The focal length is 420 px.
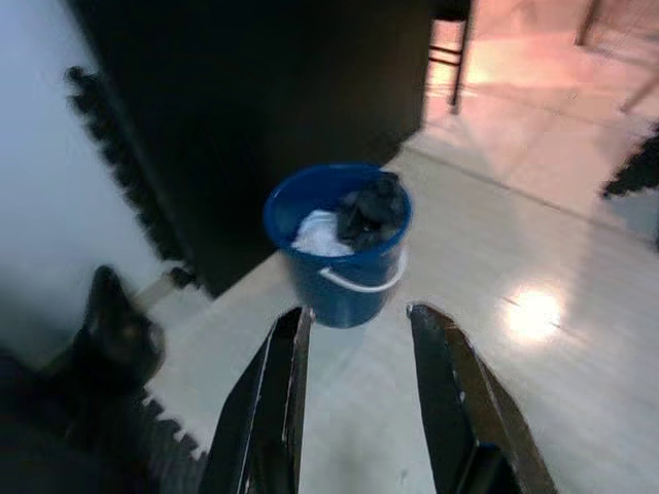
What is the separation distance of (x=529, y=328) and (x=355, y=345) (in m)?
0.391

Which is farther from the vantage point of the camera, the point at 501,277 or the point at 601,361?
the point at 501,277

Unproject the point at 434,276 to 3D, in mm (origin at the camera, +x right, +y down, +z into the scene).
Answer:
(257, 70, 1071)

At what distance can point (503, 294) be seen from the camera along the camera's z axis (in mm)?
1021

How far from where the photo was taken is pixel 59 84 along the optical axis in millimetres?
672

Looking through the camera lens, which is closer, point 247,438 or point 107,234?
point 247,438

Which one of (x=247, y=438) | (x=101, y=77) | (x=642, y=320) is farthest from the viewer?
(x=642, y=320)

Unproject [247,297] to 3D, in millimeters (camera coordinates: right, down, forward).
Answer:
(-205, 121, 1047)

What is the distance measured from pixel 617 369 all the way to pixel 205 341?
2.895ft

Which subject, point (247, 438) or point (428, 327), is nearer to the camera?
point (247, 438)

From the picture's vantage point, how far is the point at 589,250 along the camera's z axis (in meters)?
1.110

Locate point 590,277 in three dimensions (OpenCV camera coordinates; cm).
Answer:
(63.8, 7.1, 104.8)

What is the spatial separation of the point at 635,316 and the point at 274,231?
834mm

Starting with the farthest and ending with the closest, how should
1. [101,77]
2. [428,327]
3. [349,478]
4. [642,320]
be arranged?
[642,320]
[349,478]
[101,77]
[428,327]

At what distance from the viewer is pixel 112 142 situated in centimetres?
73.8

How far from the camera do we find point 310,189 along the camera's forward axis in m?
0.963

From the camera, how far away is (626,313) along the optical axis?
97.2cm

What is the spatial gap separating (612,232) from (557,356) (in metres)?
0.464

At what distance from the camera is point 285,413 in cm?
7.3

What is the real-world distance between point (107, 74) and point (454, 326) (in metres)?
0.678

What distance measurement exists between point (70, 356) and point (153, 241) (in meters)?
0.300

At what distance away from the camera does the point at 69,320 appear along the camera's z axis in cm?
89.3

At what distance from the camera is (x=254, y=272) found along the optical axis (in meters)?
1.097
